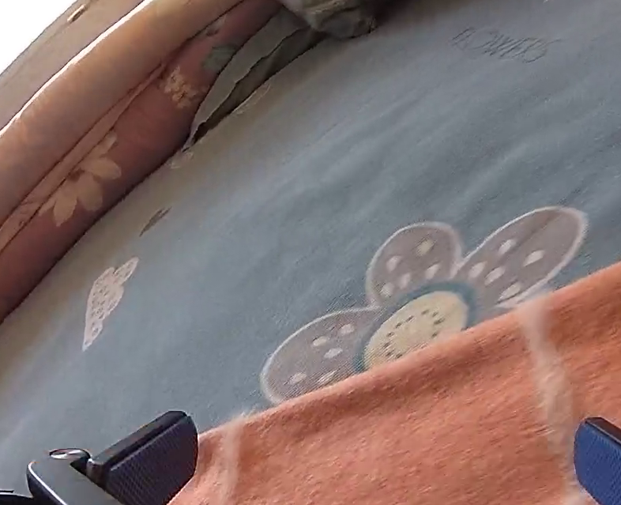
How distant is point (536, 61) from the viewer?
33.0 centimetres

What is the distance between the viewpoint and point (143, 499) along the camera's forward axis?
0.11m

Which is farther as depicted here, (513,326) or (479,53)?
(479,53)

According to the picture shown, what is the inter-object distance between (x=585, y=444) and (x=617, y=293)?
0.06 meters

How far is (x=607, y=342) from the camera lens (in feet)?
0.51

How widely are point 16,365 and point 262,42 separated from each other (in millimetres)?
520

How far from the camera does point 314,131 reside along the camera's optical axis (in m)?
0.48

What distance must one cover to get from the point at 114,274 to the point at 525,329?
1.507 ft

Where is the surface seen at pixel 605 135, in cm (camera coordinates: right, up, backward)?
(13.2, 5.5, -23.8)

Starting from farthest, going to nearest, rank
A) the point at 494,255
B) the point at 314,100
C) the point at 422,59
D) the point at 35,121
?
the point at 35,121 → the point at 314,100 → the point at 422,59 → the point at 494,255

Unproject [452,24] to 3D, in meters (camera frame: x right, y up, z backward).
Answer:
(0.118, 0.200, -0.474)

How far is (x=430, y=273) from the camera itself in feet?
0.84

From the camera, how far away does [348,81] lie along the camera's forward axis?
1.713ft

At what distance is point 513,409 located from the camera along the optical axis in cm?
16.3

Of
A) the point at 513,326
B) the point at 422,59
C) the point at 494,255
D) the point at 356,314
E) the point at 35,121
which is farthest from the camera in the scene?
the point at 35,121

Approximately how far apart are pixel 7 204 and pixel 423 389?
799 mm

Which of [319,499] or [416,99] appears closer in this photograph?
[319,499]

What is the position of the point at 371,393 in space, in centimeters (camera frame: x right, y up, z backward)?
(2.2, -5.2, -21.1)

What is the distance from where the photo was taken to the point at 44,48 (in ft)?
7.04

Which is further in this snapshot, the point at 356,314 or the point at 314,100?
the point at 314,100

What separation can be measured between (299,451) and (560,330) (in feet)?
0.36

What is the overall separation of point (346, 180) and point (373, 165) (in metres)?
0.02

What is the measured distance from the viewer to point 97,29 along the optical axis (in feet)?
7.08
